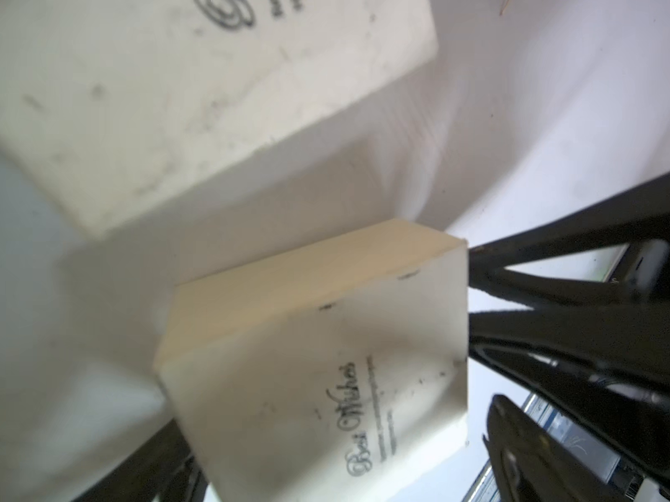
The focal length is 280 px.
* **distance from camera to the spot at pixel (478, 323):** 0.092 metres
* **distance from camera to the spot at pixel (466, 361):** 0.091 metres
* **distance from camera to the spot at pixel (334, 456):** 0.080 metres
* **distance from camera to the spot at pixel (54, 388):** 0.077 metres
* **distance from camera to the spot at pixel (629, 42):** 0.160 metres
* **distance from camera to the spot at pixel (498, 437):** 0.084 metres
